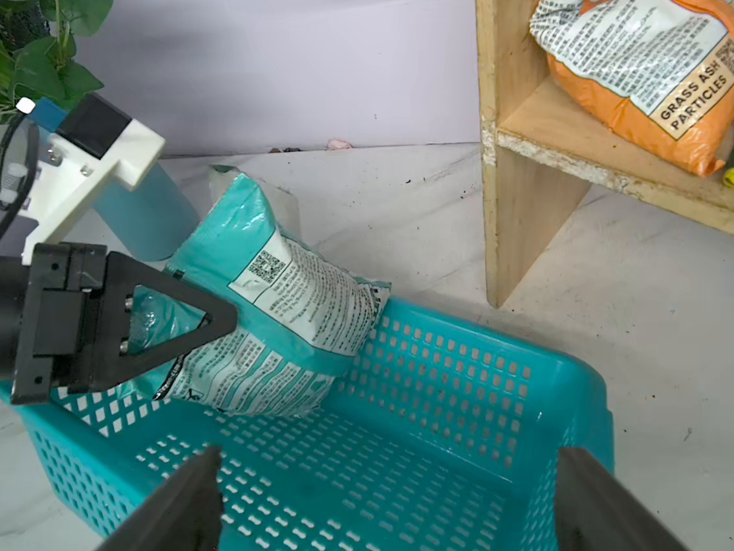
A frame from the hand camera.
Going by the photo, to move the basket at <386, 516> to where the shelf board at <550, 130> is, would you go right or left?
Right.
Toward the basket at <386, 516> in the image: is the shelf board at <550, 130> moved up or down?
Down.
